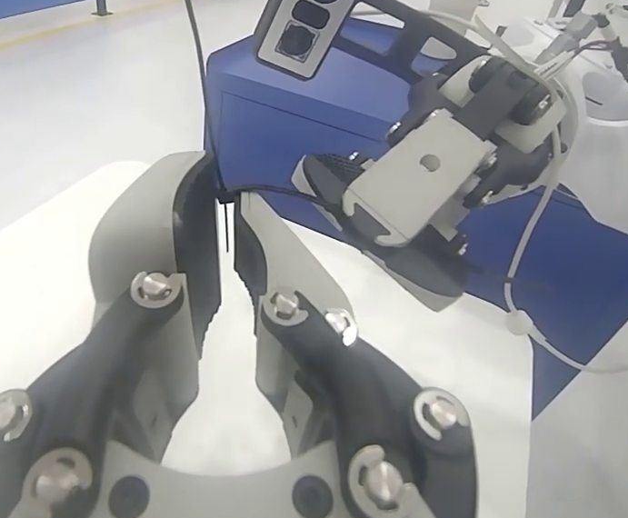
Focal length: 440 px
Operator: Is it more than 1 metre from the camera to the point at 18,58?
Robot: Yes
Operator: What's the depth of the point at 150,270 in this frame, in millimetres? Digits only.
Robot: 97
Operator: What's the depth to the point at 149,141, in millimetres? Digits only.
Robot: 1877
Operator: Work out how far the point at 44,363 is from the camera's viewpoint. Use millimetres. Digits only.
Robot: 376
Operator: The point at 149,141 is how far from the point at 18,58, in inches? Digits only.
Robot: 55.8
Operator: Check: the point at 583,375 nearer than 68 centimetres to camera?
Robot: No
